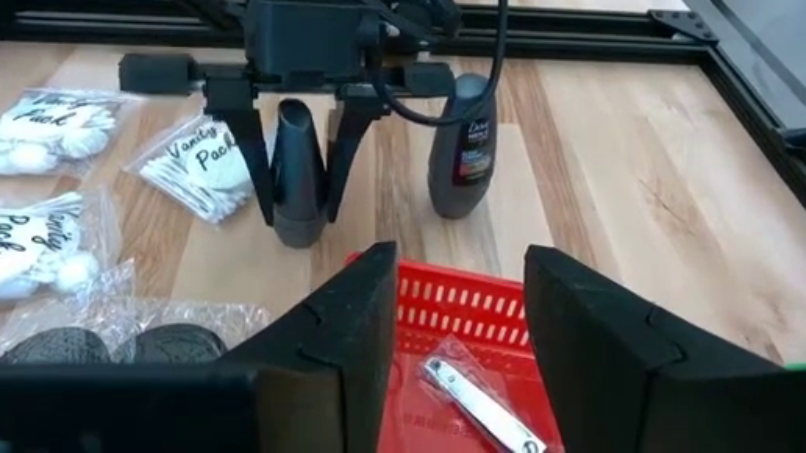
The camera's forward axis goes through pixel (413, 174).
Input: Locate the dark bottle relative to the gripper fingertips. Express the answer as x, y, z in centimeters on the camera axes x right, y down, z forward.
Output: [-7.7, -2.9, 18.4]
